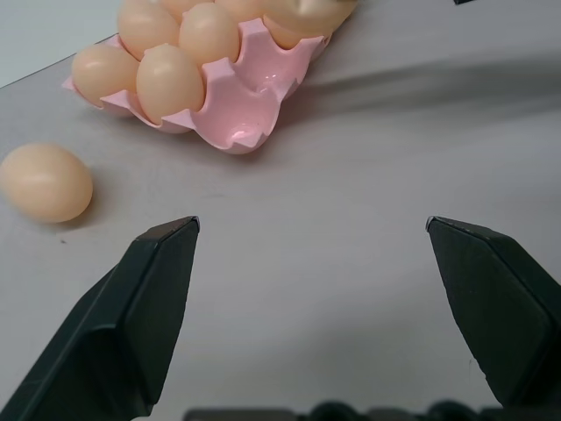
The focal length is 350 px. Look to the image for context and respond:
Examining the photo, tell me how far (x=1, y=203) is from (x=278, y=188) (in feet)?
0.53

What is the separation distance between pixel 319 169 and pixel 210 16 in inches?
4.68

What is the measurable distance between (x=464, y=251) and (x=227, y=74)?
0.17 meters

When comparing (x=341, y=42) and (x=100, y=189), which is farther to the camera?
(x=341, y=42)

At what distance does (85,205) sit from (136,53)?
0.12 metres

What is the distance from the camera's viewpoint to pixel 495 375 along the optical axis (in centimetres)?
7.3

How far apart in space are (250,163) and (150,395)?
0.16m

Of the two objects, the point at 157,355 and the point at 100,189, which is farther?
the point at 100,189

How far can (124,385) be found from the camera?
0.06 metres

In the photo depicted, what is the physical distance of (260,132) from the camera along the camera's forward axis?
200mm

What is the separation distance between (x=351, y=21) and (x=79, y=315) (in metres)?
0.32

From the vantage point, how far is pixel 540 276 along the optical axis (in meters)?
0.07

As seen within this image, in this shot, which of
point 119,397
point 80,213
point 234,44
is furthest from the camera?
point 234,44

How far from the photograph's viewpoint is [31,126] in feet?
0.76

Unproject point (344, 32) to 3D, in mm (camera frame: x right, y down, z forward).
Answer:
(54, -152, 288)

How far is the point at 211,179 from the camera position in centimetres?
20.3

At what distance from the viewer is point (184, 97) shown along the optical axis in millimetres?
197

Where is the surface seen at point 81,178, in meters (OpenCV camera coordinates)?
(-0.104, -0.018, 0.179)

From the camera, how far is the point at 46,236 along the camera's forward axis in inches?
7.22

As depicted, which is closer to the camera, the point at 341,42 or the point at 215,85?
the point at 215,85

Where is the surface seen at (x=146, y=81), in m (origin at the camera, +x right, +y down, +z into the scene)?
(-0.075, -0.074, 0.193)

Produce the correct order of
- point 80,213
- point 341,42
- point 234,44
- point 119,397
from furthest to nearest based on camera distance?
point 341,42 > point 234,44 > point 80,213 > point 119,397

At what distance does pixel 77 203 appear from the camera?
0.18 metres
